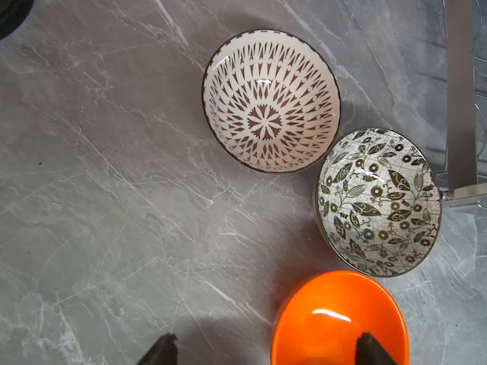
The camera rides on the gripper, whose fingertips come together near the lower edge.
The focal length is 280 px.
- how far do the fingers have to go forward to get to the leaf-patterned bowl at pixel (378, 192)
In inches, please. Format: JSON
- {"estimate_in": 7.4}
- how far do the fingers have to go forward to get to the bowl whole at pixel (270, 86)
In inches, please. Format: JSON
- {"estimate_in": 8.5}
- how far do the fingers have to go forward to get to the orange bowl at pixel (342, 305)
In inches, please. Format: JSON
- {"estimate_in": 4.3}
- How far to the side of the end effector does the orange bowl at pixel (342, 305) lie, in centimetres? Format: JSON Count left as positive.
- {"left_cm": -6.3}
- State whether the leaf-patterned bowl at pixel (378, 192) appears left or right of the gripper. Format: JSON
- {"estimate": "right"}
